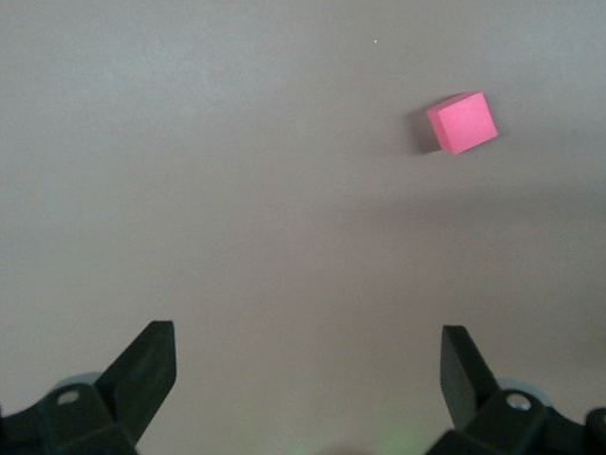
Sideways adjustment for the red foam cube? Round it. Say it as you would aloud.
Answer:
Right: six inches
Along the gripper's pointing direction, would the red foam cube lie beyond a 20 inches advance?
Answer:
No
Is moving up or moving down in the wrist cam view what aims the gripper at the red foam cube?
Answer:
Up
